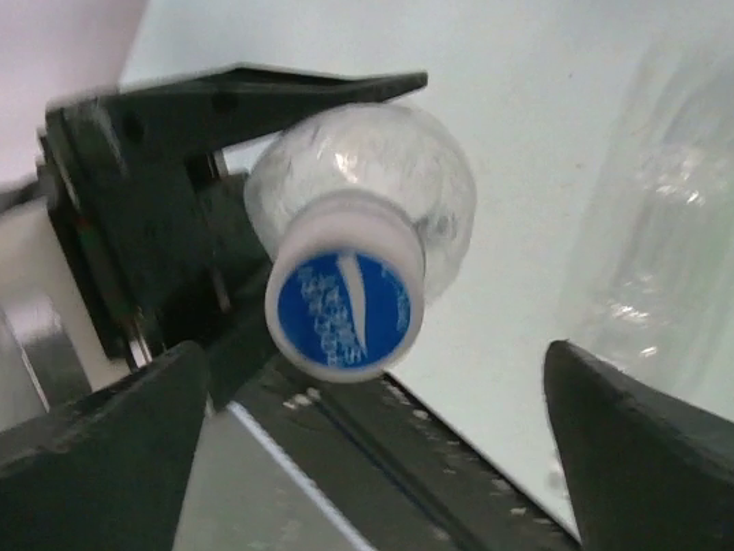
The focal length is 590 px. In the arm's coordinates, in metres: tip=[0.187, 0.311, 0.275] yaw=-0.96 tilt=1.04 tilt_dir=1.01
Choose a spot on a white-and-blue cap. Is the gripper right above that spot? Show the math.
White-and-blue cap: pixel (346, 312)
Spot straight below the gripper: (616, 318)
Error right in the picture ~ 0.020 m, after correcting for the viewing angle (in raw pixels, the point is left of the landing spot)
Error up in the picture ~ 0.011 m
Picture right, in the arm's axes = (cos(yaw), sin(yaw)) = (cos(-0.96), sin(-0.96)) = (0.574, -0.819)
Picture up, in the arm's axes = (-sin(yaw), cos(yaw)) = (0.819, 0.574)
Move = error right * picture right + error up * picture up = 0.020 * (0.574, -0.819) + 0.011 * (0.819, 0.574) = (0.020, -0.010) m
Goal = tip + move = (0.187, 0.311) + (0.020, -0.010) = (0.207, 0.301) m
Distance to move = sqrt(0.020**2 + (-0.010)**2) = 0.022 m
Lined up (within 0.02 m)? 0.022 >= 0.02, so no
